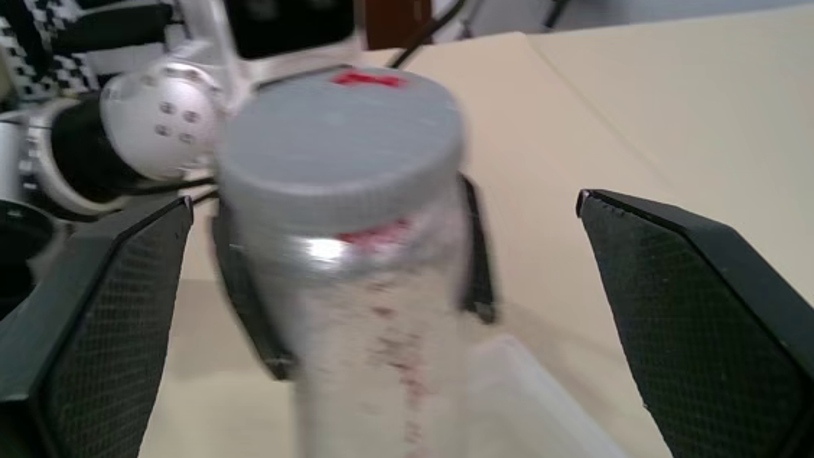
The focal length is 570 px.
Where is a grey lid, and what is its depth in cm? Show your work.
Pixel: (328, 156)
Edge pixels: (218, 157), (462, 145)
Size in the image = sqrt((462 - 218)**2 + (157 - 145)**2) = 244 px
Real size ~ 4.8 cm
Depth = focal length * real size / size in the image = 570 * 4.8 / 244 = 11.2 cm
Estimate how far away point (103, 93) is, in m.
0.269
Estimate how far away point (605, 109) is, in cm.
52.6
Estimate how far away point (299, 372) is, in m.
0.123
